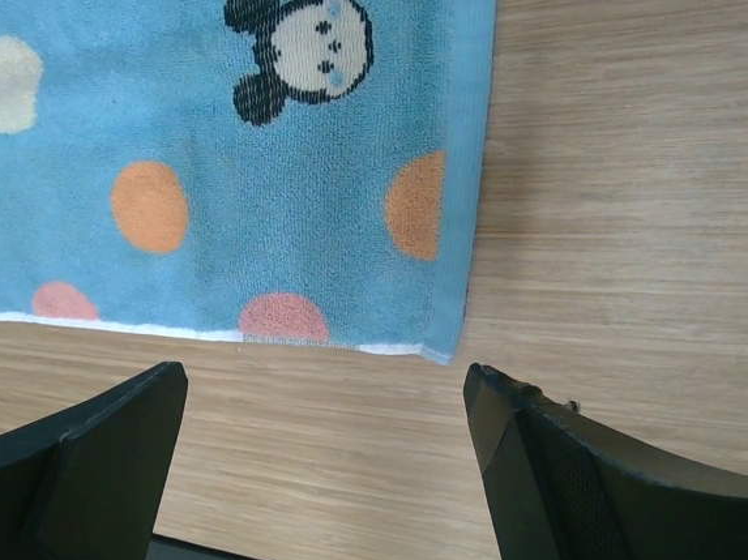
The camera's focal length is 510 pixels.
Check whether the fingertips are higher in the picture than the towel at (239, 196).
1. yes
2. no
2
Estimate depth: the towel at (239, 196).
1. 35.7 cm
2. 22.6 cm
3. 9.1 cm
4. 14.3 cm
2
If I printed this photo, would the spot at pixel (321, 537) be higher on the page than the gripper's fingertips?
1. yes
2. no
2
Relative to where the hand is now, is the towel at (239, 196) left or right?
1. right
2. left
2
